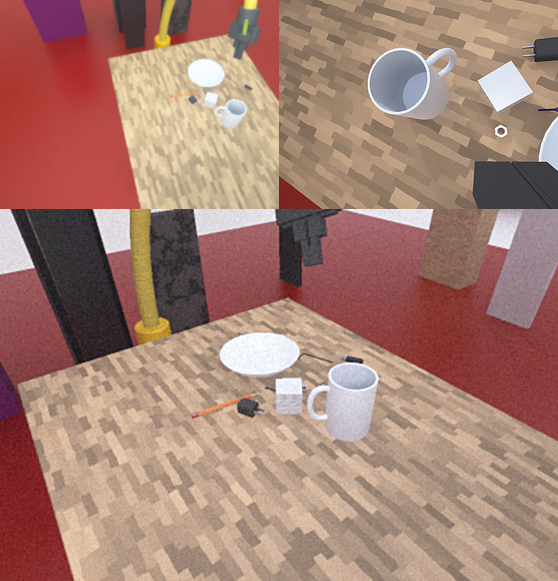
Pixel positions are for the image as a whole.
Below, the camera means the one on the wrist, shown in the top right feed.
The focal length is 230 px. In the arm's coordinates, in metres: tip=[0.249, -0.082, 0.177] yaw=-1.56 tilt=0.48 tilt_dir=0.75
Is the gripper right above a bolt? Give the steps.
Bolt: pixel (549, 109)
Spot straight below the gripper: (501, 146)
Error right in the image: about 0.065 m
Error up in the image: about 0.051 m
Image right, in the arm's axes = (cos(yaw), sin(yaw)) = (cos(-1.56), sin(-1.56)) = (0.011, -1.000)
Image up, in the arm's axes = (-sin(yaw), cos(yaw)) = (1.000, 0.011)
Move = error right * image right + error up * image up = 0.065 * (0.011, -1.000) + 0.051 * (1.000, 0.011) = (0.052, -0.064) m
Goal = tip + move = (0.249, -0.082) + (0.052, -0.064) = (0.301, -0.146) m
Length of the move = sqrt(0.052^2 + (-0.064)^2) = 0.082 m
Lined up (within 0.02 m)? 0.082 >= 0.02, so no
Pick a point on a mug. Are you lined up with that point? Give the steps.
Mug: pixel (408, 83)
Spot straight below the gripper: (501, 146)
Error right in the image: about -0.145 m
Error up in the image: about 0.102 m
Image right, in the arm's axes = (cos(yaw), sin(yaw)) = (cos(-1.56), sin(-1.56)) = (0.011, -1.000)
Image up, in the arm's axes = (-sin(yaw), cos(yaw)) = (1.000, 0.011)
Move = error right * image right + error up * image up = -0.145 * (0.011, -1.000) + 0.102 * (1.000, 0.011) = (0.100, 0.146) m
Goal = tip + move = (0.249, -0.082) + (0.100, 0.146) = (0.349, 0.064) m
Length of the move = sqrt(0.100^2 + 0.146^2) = 0.177 m
Lined up (within 0.02 m)? 0.177 >= 0.02, so no
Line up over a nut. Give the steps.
Nut: pixel (503, 128)
Spot straight below the gripper: (501, 146)
Error right in the image: about 0.004 m
Error up in the image: about 0.025 m
Image right, in the arm's axes = (cos(yaw), sin(yaw)) = (cos(-1.56), sin(-1.56)) = (0.011, -1.000)
Image up, in the arm's axes = (-sin(yaw), cos(yaw)) = (1.000, 0.011)
Move = error right * image right + error up * image up = 0.004 * (0.011, -1.000) + 0.025 * (1.000, 0.011) = (0.025, -0.004) m
Goal = tip + move = (0.249, -0.082) + (0.025, -0.004) = (0.274, -0.086) m
Length of the move = sqrt(0.025^2 + (-0.004)^2) = 0.025 m
Lined up to begin with (within 0.02 m)? 0.025 >= 0.02, so no
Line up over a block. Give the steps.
Block: pixel (505, 87)
Spot straight below the gripper: (501, 146)
Error right in the image: about 0.007 m
Error up in the image: about 0.077 m
Image right, in the arm's axes = (cos(yaw), sin(yaw)) = (cos(-1.56), sin(-1.56)) = (0.011, -1.000)
Image up, in the arm's axes = (-sin(yaw), cos(yaw)) = (1.000, 0.011)
Move = error right * image right + error up * image up = 0.007 * (0.011, -1.000) + 0.077 * (1.000, 0.011) = (0.077, -0.006) m
Goal = tip + move = (0.249, -0.082) + (0.077, -0.006) = (0.326, -0.088) m
Length of the move = sqrt(0.077^2 + (-0.006)^2) = 0.077 m
Lined up to begin with (within 0.02 m)? 0.077 >= 0.02, so no
